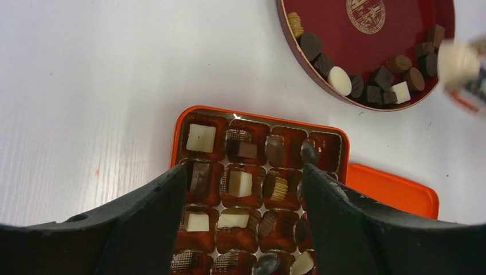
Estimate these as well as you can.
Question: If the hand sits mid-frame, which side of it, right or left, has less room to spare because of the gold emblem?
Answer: right

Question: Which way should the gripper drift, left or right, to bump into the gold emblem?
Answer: right

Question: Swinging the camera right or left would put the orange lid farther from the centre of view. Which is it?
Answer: left

